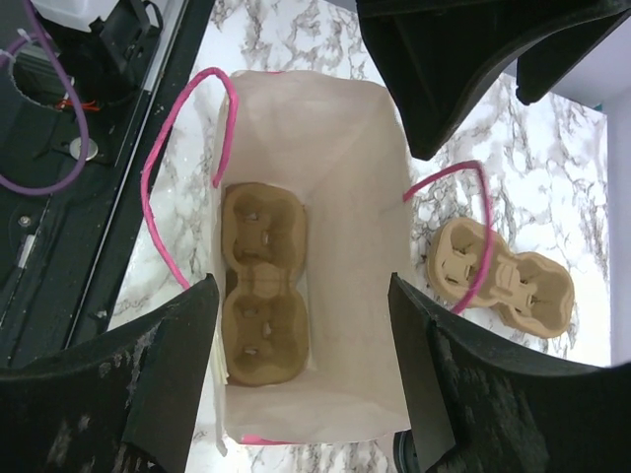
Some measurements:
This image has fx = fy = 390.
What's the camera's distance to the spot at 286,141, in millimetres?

about 332 millimetres

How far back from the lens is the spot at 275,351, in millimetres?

about 445 millimetres

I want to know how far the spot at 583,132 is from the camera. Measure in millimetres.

about 684 millimetres

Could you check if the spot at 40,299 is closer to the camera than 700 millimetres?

yes

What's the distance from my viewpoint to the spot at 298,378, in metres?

about 0.419 metres

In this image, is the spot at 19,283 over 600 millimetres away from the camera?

no

